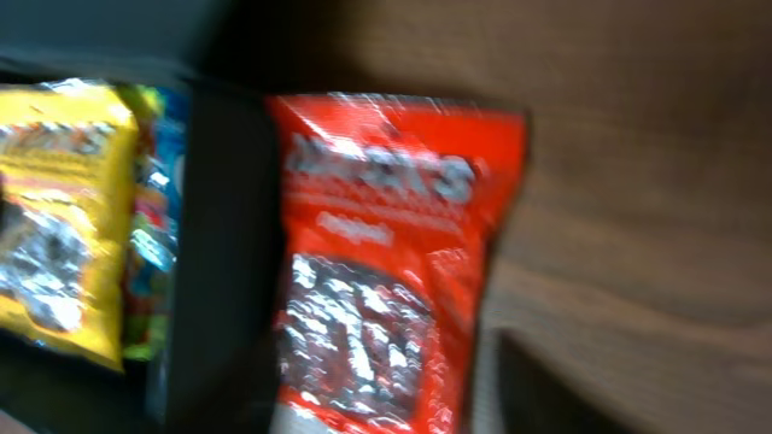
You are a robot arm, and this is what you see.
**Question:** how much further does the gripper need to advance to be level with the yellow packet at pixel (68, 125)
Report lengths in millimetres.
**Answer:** I'd say 152 millimetres.

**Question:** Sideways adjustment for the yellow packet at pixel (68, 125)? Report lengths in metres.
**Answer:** It's 0.18 metres to the left.

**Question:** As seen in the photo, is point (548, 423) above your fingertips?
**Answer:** No.

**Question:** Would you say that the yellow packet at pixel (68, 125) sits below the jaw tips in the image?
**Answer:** No.

